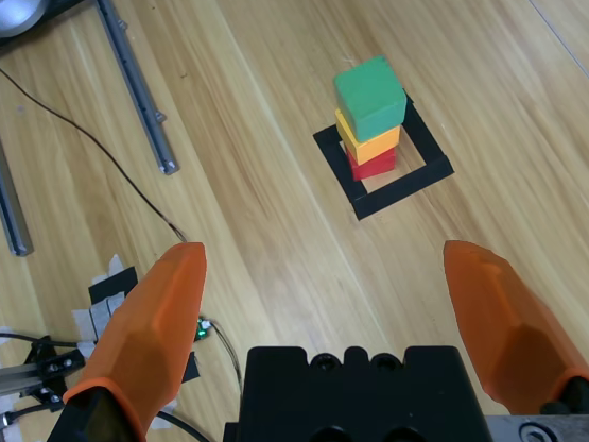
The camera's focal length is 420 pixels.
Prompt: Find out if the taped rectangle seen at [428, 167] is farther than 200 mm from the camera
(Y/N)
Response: Y

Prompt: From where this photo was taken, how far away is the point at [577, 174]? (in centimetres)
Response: 36.9 cm

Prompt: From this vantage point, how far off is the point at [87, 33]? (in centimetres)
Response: 51.5 cm

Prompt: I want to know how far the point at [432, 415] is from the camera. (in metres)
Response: 0.068 m

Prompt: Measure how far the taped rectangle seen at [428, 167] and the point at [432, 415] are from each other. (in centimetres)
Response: 35.7 cm

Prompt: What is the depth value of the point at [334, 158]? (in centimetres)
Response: 41.9 cm

